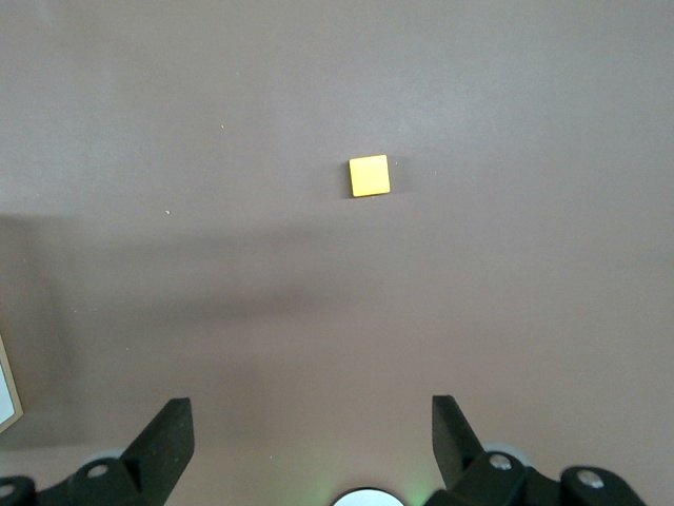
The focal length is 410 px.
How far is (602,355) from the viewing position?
0.640 m

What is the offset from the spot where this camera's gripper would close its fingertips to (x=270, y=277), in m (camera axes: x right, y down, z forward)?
(-0.096, -0.024, 0.466)

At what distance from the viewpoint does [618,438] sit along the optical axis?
668 mm

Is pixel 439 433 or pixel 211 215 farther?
pixel 211 215

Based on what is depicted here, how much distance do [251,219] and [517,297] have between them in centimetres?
42.4

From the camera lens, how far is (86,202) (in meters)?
0.615

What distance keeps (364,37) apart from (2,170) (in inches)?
22.46

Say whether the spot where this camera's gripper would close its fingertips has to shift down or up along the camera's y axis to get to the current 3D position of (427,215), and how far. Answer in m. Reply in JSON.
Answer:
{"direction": "up", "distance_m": 0.118}

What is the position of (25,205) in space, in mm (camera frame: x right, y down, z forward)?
(-480, -76, 618)

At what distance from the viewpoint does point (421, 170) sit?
59.1cm

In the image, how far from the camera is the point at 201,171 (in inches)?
23.64

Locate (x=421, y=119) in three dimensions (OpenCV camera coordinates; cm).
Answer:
(11.6, -19.1, 57.6)

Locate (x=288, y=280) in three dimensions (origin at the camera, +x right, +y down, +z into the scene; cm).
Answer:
(-8.0, 4.0, 63.0)

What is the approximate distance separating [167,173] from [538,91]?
544 millimetres

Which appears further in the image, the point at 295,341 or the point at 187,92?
the point at 295,341

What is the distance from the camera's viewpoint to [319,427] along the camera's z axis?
2.228ft

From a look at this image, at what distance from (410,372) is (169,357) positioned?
392 mm

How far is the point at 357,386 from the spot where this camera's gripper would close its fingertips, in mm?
523

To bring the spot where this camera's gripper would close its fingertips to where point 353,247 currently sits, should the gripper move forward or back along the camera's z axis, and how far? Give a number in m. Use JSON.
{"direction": "forward", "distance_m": 0.453}

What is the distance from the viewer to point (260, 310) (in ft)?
2.103

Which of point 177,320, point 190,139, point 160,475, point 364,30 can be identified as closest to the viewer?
point 160,475

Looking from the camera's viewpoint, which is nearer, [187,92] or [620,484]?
[620,484]

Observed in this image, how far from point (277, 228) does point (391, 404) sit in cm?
34.0

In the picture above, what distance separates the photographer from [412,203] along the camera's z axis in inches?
23.66

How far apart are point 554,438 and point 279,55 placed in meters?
0.738

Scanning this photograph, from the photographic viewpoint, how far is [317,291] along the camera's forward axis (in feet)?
2.074

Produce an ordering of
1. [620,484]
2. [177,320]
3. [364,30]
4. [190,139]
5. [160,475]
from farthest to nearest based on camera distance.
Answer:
[177,320]
[190,139]
[364,30]
[160,475]
[620,484]
